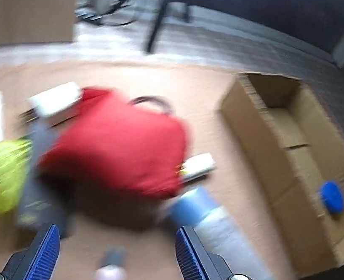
[request] how much farther is the surface at <326, 42> compared to the surface at <280, 6>
Tell me briefly.
[reply] About 18.3 cm further away.
[request] What's the camera depth reading for the surface at <263, 23>? Answer in a sentence.
[reply] The surface at <263, 23> sits about 65.3 cm away.
[request] what is distance of the surface at <282, 131> to the camera
Answer in a sentence.
[reply] I'd estimate 38.0 cm.
[request] Not the pixel distance, the real one: how far is the surface at <326, 42> from the surface at <280, 6>? Answer in a sentence.
[reply] It comes to 32.8 cm.
